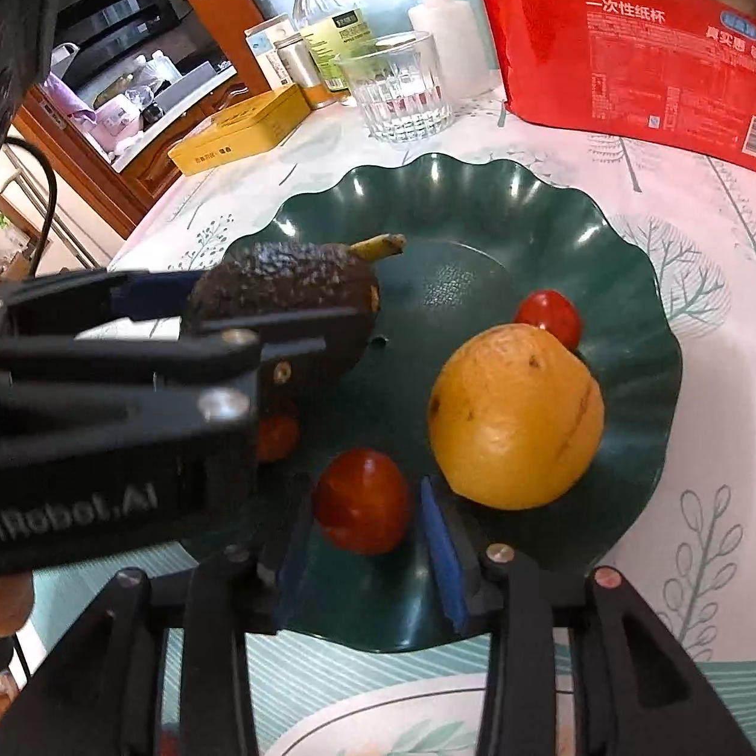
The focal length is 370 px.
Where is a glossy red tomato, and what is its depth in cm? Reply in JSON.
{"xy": [363, 504], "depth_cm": 10.5}
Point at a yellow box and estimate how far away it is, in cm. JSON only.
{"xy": [249, 128], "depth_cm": 31.5}
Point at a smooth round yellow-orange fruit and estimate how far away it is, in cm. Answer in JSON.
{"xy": [514, 417], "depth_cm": 8.7}
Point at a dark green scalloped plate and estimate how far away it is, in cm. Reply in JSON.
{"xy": [490, 234], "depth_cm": 16.8}
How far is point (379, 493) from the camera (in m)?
0.107
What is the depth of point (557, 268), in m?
0.145
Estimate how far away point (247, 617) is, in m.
0.064
